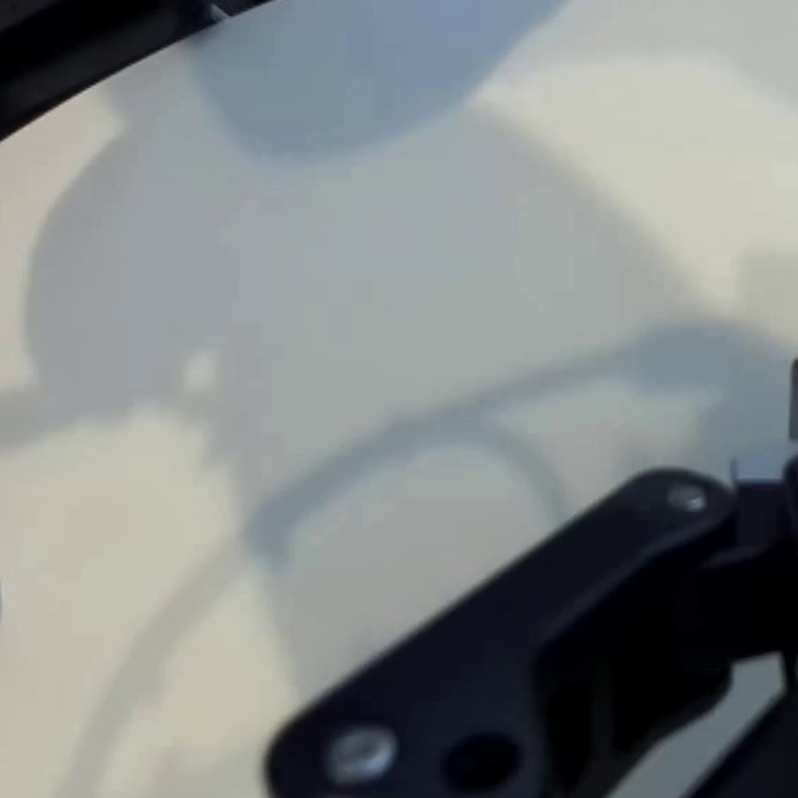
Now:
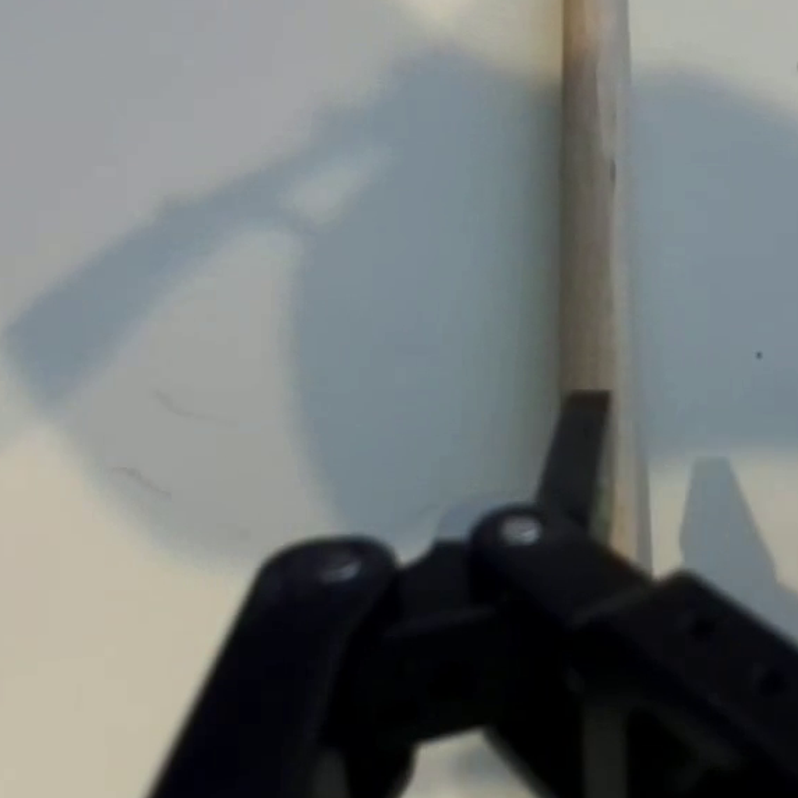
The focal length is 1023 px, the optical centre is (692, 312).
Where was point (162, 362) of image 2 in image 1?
hidden
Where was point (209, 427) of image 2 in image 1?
hidden
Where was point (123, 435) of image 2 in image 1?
hidden
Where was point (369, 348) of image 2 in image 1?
hidden
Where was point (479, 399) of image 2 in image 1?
hidden
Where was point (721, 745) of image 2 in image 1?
on the gripper
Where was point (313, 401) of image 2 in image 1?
hidden
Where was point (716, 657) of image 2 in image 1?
on the gripper
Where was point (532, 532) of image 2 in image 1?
on the gripper
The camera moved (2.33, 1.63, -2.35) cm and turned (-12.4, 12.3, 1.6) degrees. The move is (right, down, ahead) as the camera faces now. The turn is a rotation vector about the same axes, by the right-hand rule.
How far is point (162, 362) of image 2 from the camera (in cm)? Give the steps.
In image 1: hidden, so can't triangulate
Estimated depth: about 24.2 cm
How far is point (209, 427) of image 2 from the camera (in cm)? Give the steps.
In image 1: hidden, so can't triangulate
Estimated depth: about 23.6 cm
